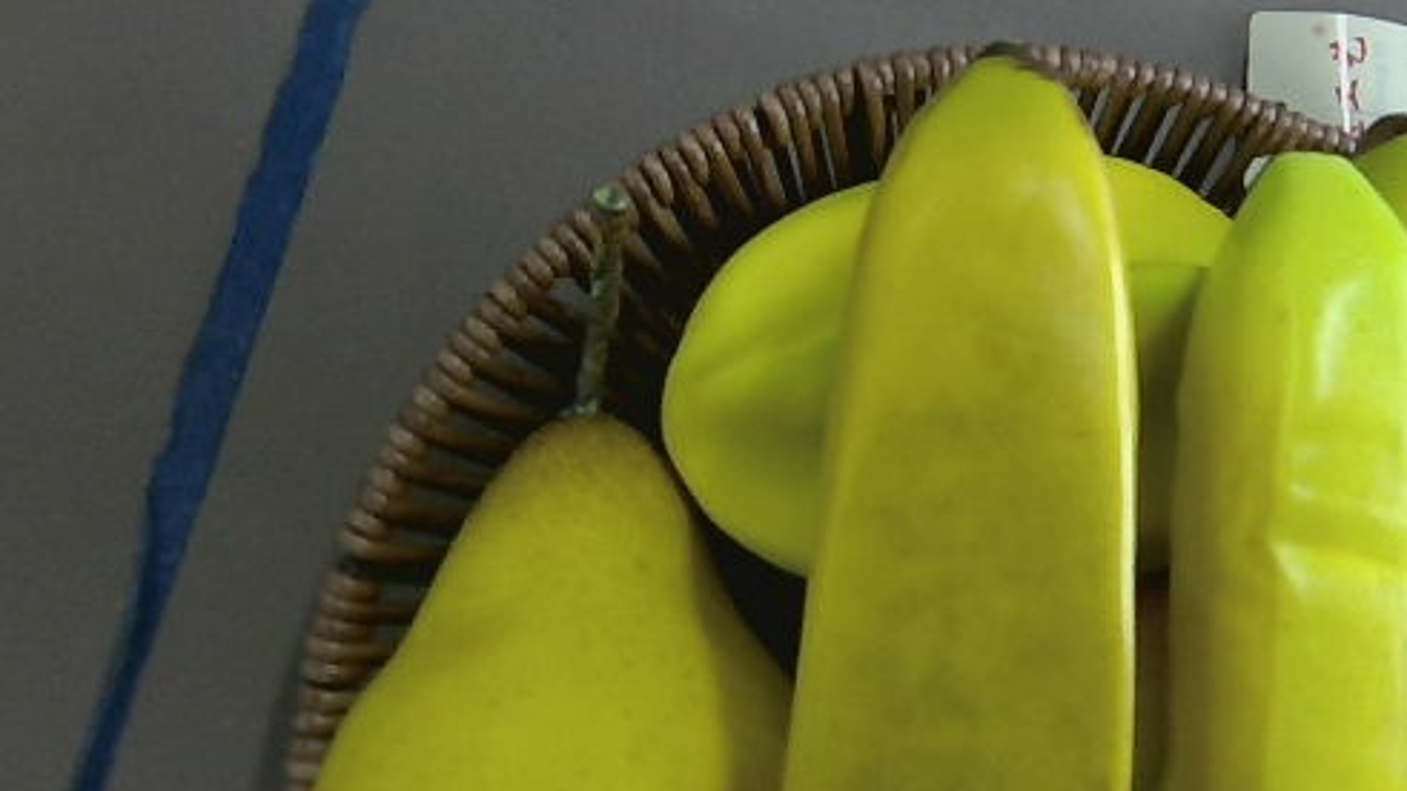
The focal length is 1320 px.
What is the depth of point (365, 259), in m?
0.240
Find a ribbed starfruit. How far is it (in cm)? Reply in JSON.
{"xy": [760, 374], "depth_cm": 18.8}
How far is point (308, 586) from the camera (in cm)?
23.5
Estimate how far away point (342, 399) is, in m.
0.238
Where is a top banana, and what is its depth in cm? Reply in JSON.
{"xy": [969, 505], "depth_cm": 14.1}
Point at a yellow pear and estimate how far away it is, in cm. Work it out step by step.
Location: (528, 703)
Edges: (382, 673), (778, 673)
Apparent span = 778 - 382 = 396 px
Real span ≈ 5.4 cm
Distance from the camera = focal length * real span / apparent span = 1320 * 5.4 / 396 = 18.0 cm
